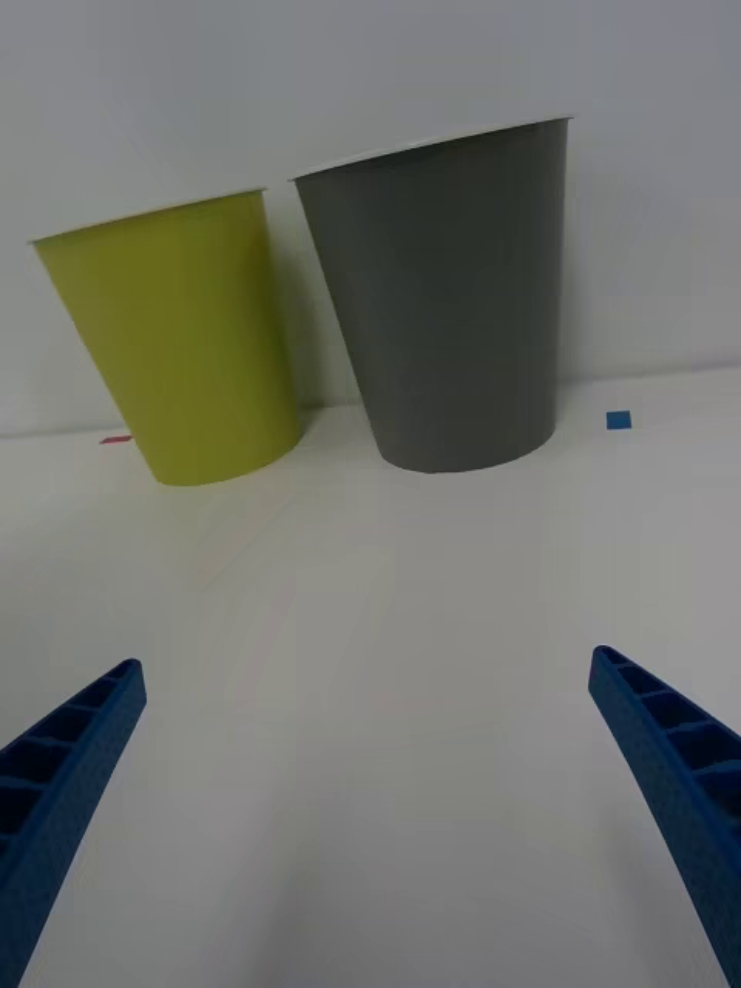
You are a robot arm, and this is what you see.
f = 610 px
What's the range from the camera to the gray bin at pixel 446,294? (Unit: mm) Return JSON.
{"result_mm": 411}
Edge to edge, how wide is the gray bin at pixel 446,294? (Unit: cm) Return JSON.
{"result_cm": 16.5}
